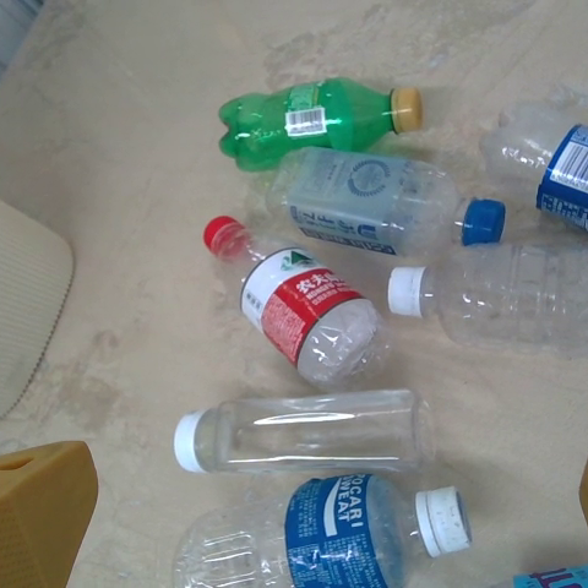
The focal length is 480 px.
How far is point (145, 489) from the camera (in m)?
0.359
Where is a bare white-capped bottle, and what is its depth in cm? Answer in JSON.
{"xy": [305, 434], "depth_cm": 26.4}
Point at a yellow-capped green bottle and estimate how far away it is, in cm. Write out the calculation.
Location: (314, 116)
Edge pixels: (221, 138), (420, 101)
Apparent span = sqrt((420 - 221)^2 + (138 - 101)^2) = 202 px
Actual span ≈ 15.9 cm
Depth = focal length * actual span / apparent span = 480 * 15.9 / 202 = 37.8 cm
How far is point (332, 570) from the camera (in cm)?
23.5
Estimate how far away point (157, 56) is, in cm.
55.3
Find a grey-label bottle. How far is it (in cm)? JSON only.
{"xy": [375, 202], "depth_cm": 30.9}
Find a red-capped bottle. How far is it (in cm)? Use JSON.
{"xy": [300, 306], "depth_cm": 28.5}
